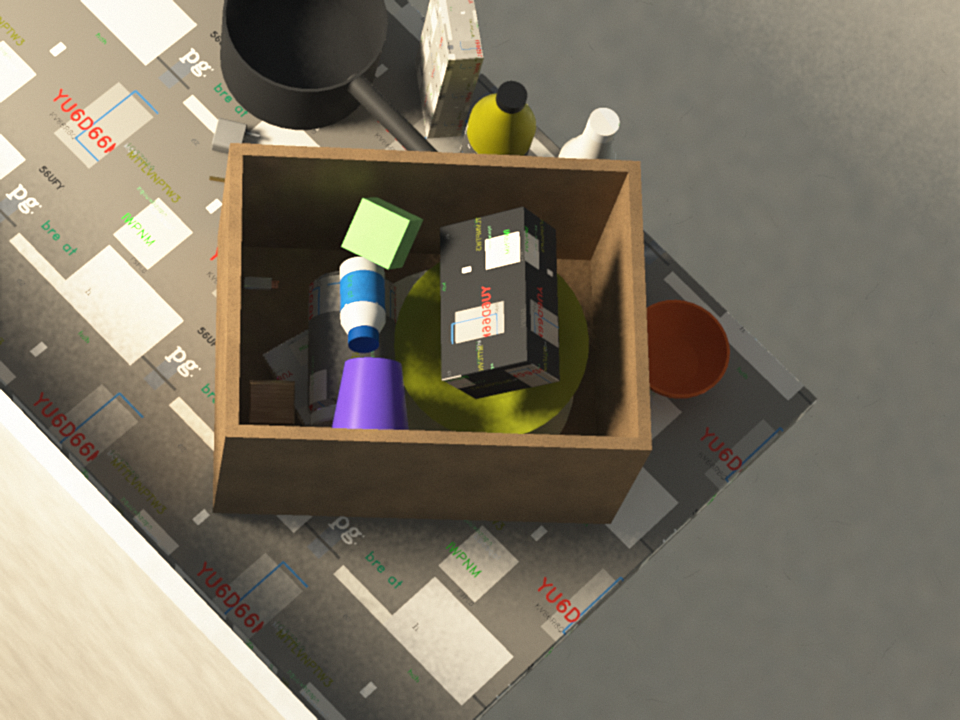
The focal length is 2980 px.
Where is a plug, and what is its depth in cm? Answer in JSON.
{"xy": [260, 283], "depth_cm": 303.3}
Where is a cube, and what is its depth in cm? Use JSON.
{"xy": [382, 233], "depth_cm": 285.5}
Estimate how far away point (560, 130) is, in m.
4.125
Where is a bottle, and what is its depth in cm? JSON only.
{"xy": [362, 303], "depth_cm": 285.0}
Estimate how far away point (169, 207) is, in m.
3.063
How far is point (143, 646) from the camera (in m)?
2.805
